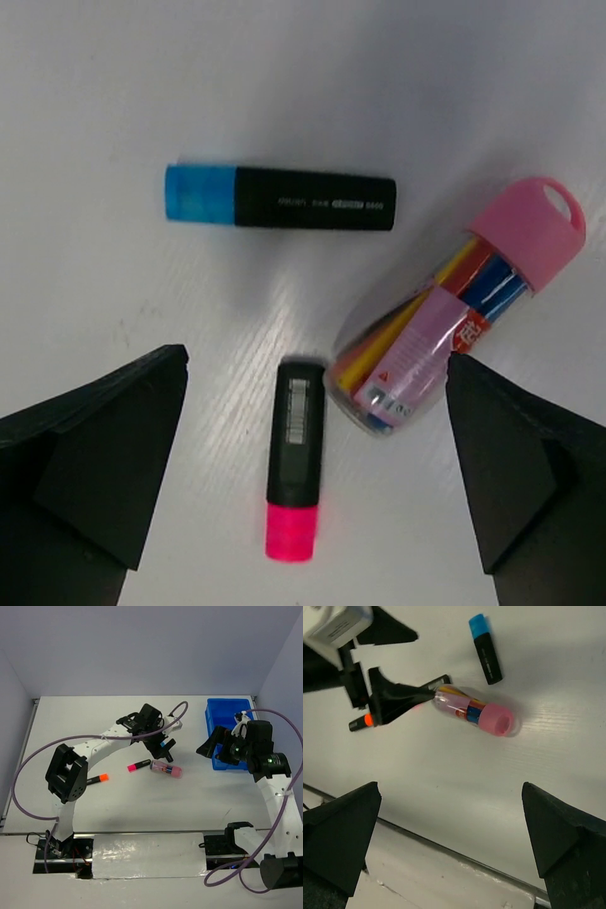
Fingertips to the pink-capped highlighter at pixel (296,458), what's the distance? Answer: about 11.5 cm
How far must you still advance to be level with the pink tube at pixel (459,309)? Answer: about 4.8 cm
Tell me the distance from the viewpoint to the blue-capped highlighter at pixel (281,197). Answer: about 22.3 cm
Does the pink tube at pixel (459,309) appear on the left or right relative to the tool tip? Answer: right
